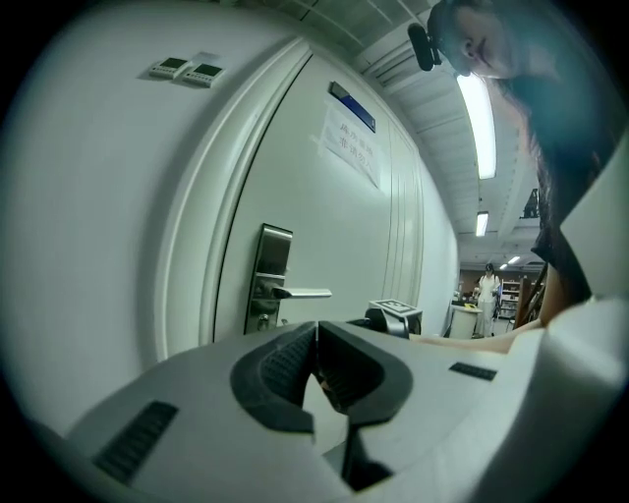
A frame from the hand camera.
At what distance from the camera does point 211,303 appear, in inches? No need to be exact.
9
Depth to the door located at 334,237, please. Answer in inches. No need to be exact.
16
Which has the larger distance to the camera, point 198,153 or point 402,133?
point 402,133
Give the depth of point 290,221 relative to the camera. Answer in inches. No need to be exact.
13
